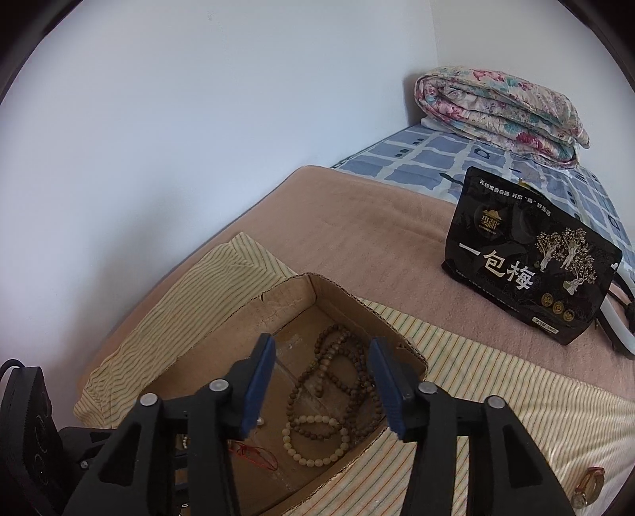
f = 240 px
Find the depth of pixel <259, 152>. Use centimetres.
roughly 45.4 centimetres

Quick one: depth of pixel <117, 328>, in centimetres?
roughly 35.1 centimetres

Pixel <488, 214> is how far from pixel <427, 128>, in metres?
roughly 0.833 metres

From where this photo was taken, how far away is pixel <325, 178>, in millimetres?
roughly 513 millimetres

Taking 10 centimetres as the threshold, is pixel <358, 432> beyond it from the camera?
yes

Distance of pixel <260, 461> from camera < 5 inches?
no

